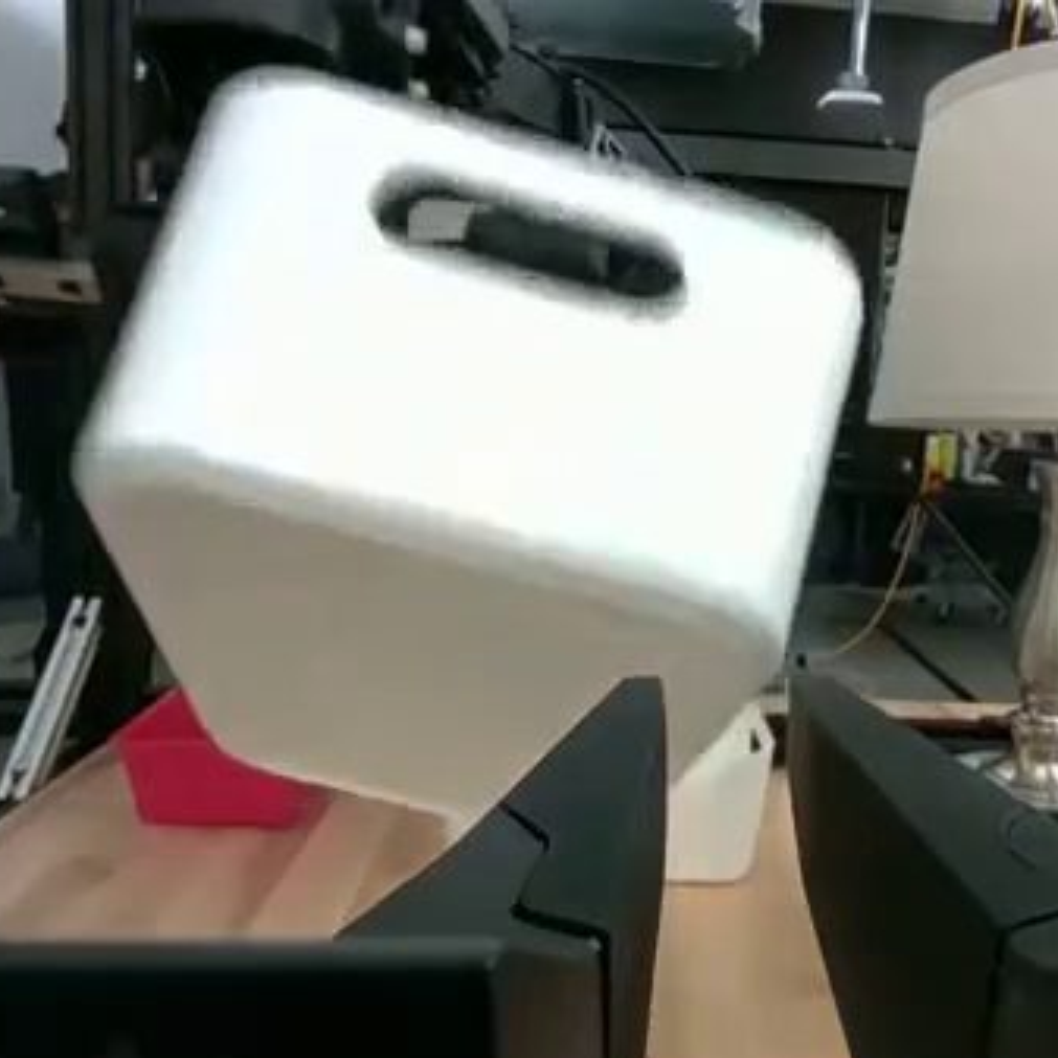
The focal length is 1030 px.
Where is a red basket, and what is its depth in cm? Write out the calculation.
Location: (196, 786)
Opposite edges: (124, 731), (267, 828)
Size in pixels = √((267 - 124)² + (828 - 731)²) = 173 px
Actual size ≈ 10.7 cm
Distance = focal length × actual size / size in pixels = 1030 × 10.7 / 173 = 63.7 cm
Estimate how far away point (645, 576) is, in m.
0.164
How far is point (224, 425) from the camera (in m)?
0.155
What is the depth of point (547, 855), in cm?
6.9
